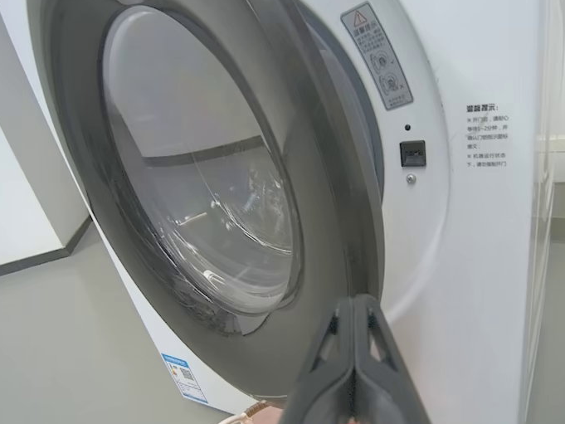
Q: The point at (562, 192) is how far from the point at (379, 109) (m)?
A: roughly 0.964 m
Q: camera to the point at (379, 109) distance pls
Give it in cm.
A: roughly 34.7 cm
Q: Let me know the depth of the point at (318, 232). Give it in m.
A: roughly 0.261 m
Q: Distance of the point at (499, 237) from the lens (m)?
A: roughly 0.314 m
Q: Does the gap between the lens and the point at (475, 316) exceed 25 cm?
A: yes
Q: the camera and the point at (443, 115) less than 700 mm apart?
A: yes
